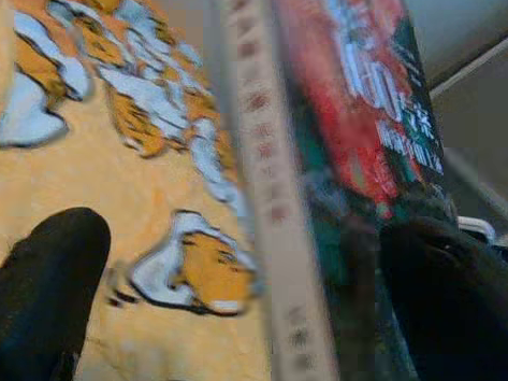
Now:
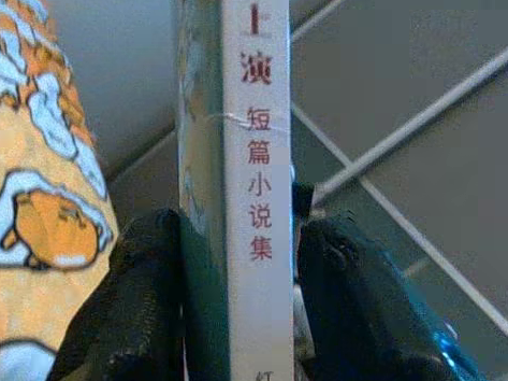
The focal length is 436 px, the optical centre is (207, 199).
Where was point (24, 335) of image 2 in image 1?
[185, 378]
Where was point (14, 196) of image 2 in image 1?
[181, 236]
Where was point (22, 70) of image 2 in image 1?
[184, 116]
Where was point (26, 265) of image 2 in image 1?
[189, 306]
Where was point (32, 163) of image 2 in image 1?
[195, 204]
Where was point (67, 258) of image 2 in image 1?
[223, 303]
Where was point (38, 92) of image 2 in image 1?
[197, 136]
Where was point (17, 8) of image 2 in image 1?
[180, 60]
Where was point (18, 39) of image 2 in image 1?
[181, 87]
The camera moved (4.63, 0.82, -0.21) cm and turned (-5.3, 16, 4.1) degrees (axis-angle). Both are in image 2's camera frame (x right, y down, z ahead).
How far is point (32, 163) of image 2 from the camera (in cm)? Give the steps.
Same point in image 1: (195, 204)
Lens distortion: small
Without the rotation = (195, 204) rotated by (5.3, -16, -4.1) degrees = (68, 168)
Shift in x = 68 - 32 = 36 px
Pixels from centre = 68 - 207 = -139 px
Depth = (focal length * move right - pixels from centre * move ahead) / shift = (436 * 4.63 - (-139) * (-0.21)) / 36 = (2018.68 - 29.19) / 36 = 1989.49 / 36 = 55.3 cm
